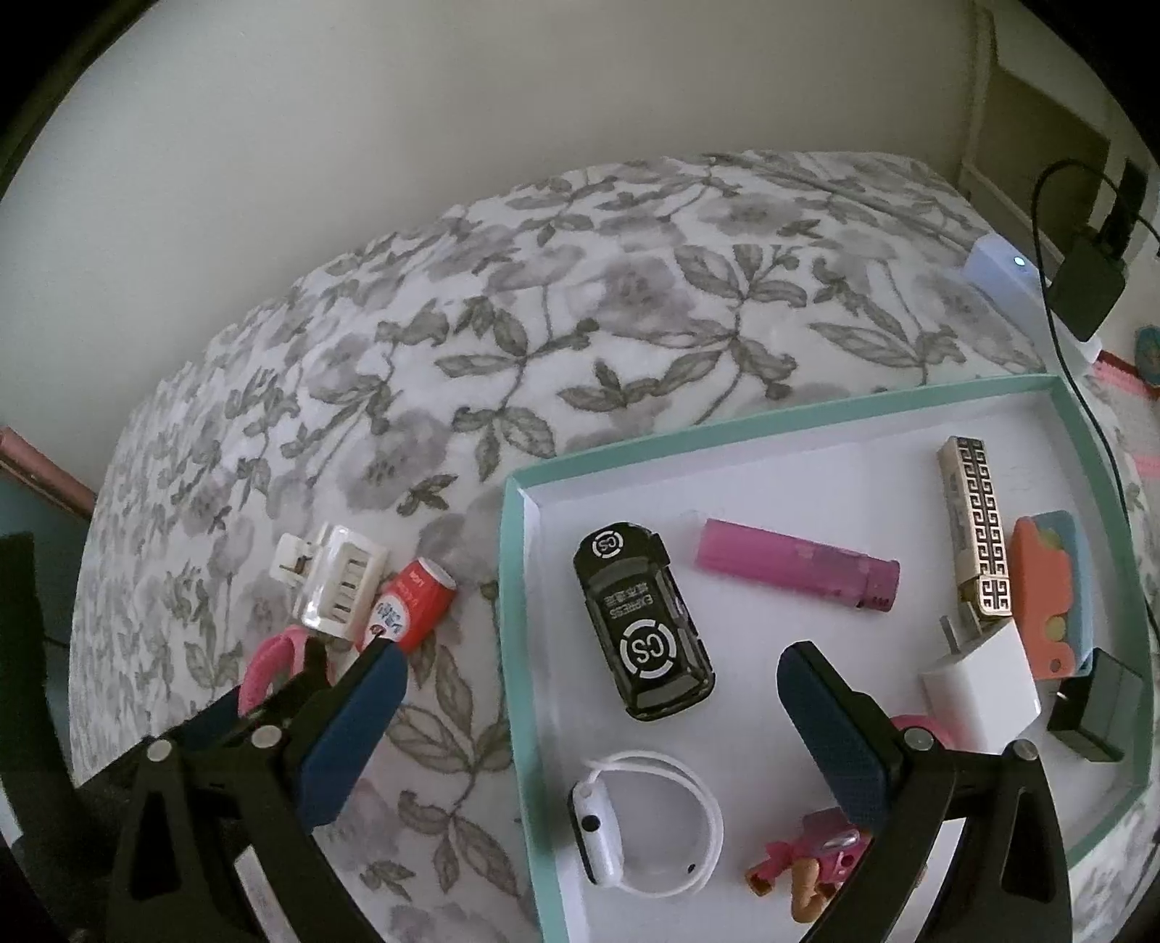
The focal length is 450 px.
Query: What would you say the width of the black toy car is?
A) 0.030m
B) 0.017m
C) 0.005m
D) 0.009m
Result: A) 0.030m
